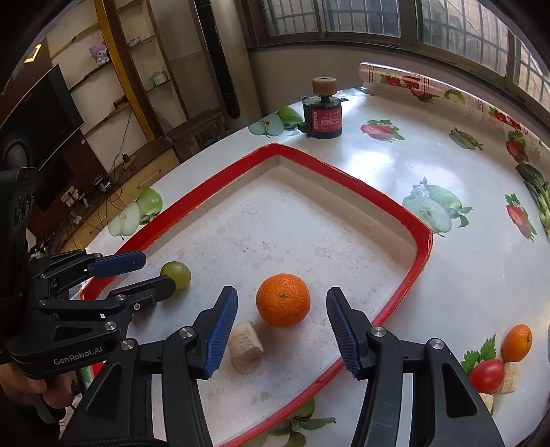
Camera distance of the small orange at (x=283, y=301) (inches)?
5in
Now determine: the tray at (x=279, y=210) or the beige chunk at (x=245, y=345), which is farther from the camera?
the tray
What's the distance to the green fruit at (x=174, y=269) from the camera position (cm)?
16cm
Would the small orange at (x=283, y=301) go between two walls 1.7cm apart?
nope
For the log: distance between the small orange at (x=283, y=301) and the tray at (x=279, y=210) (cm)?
11cm
